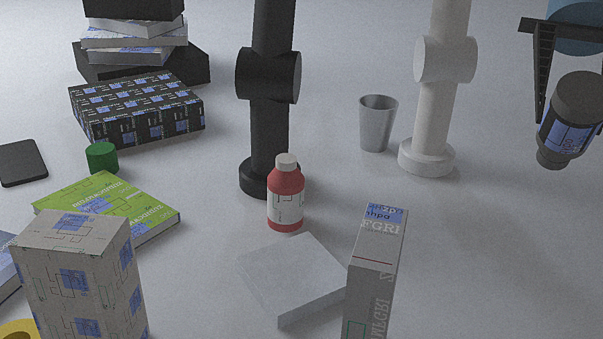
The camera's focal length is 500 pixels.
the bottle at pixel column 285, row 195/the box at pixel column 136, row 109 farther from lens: The box
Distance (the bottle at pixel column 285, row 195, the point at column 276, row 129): 11 cm
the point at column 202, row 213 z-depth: 78 cm
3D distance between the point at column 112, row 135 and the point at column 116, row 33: 33 cm
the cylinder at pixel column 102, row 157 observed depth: 84 cm
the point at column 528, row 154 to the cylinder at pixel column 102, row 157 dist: 78 cm
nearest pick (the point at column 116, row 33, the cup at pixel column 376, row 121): The cup at pixel column 376, row 121
